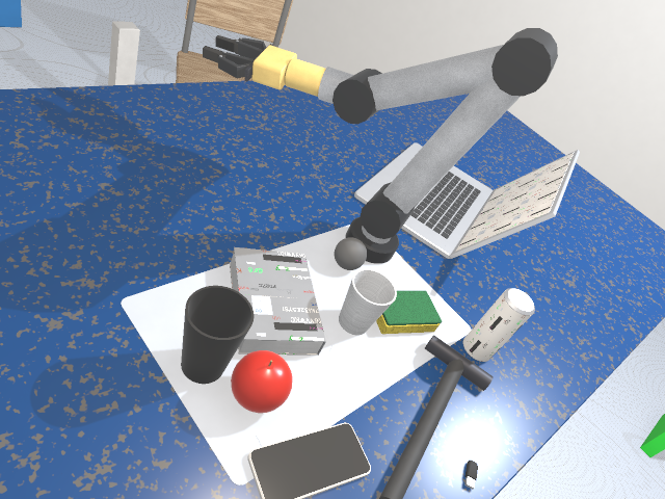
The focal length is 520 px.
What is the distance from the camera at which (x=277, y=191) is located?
3.277 feet

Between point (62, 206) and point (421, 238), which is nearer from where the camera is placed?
point (62, 206)

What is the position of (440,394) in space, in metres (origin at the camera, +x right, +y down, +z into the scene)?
(0.156, 0.209, 0.749)

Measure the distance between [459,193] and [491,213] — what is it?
0.128 m

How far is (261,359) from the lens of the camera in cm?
63.2

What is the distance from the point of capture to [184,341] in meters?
0.618

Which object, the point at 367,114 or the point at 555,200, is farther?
the point at 555,200

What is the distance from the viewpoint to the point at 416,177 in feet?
2.729

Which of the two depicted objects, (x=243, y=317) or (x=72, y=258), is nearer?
(x=243, y=317)

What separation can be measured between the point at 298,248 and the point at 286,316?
19.0 centimetres

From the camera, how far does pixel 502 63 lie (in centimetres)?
68.2

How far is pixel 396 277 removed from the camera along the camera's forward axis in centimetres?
94.0

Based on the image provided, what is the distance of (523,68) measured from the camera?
674 mm

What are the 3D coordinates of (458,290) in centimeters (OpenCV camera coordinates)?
(23.8, 7.7, 97.6)

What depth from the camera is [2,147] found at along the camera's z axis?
32.72 inches

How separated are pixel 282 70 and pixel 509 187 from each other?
627mm

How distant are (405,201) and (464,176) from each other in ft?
1.588

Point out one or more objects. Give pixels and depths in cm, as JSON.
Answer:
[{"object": "ball", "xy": [350, 254], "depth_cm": 86.8}, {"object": "cup", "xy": [362, 309], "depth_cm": 75.7}, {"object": "phone", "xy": [309, 464], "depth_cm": 62.3}, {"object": "book", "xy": [277, 301], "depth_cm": 75.3}]
